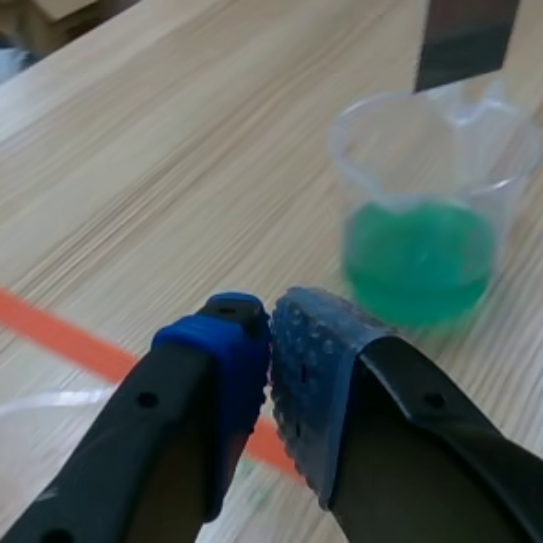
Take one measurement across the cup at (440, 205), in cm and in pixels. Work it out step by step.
True size ≈ 7.5 cm
Edge pixels: (345, 215), (519, 198)
Size in the image = √((519 − 345)² + (215 − 198)²) = 175 px
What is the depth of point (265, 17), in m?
0.657
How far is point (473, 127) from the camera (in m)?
0.358
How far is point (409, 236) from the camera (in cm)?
32.0
